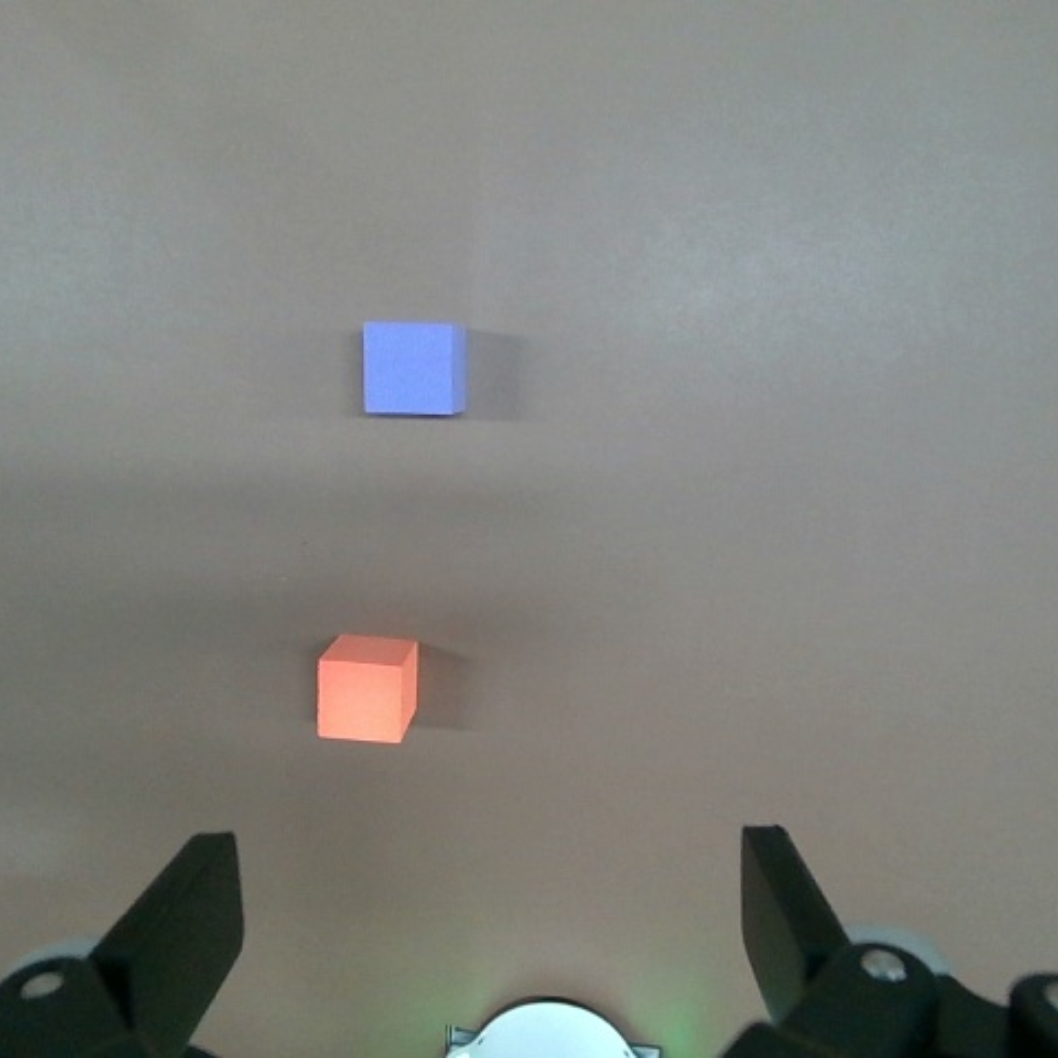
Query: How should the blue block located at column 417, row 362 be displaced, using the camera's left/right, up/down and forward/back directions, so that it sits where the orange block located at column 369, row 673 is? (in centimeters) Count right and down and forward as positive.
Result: -4.3, +21.4, +5.0
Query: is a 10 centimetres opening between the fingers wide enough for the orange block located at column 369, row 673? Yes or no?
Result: Yes.
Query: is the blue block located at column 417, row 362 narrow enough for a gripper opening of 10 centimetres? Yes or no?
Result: Yes.
